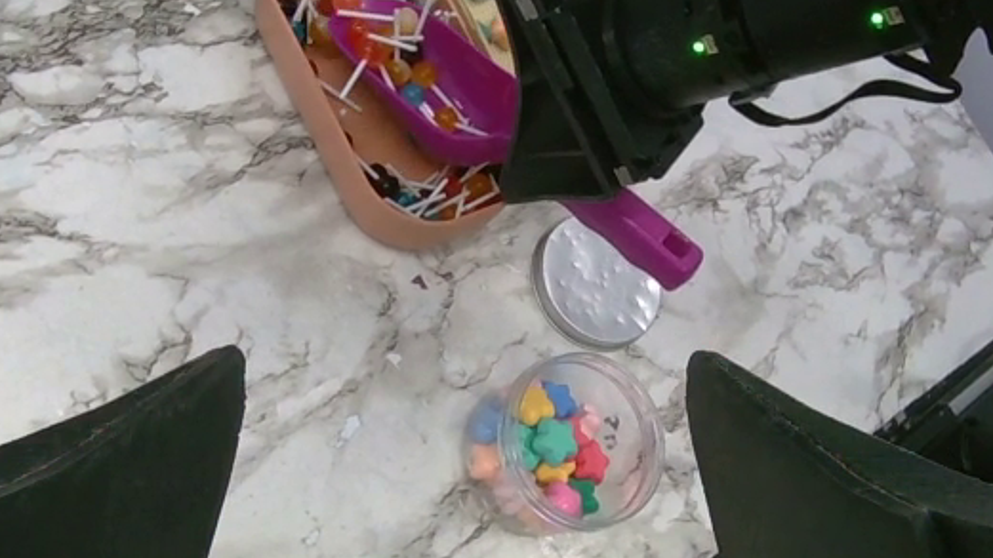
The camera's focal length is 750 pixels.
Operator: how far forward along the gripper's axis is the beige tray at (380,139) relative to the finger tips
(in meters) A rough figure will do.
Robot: 0.25m
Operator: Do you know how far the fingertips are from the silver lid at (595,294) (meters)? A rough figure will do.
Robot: 0.30m
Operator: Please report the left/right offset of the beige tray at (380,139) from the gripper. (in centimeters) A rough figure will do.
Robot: 6cm left
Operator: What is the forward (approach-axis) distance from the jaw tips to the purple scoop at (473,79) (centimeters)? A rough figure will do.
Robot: 26cm
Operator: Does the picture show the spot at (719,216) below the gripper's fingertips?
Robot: no
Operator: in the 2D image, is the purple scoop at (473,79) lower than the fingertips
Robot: no
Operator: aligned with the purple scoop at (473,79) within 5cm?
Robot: no
